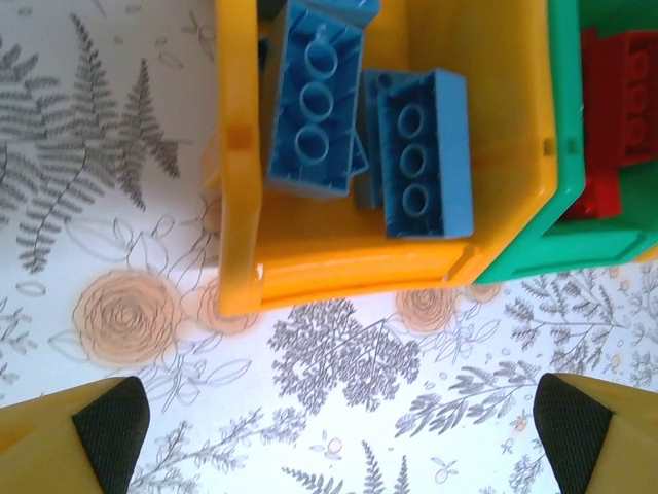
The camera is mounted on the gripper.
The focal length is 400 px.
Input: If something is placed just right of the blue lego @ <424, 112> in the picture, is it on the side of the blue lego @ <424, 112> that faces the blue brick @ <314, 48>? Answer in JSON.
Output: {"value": "no"}
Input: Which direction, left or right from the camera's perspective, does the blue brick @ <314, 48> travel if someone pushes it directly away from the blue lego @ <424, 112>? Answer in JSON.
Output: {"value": "left"}
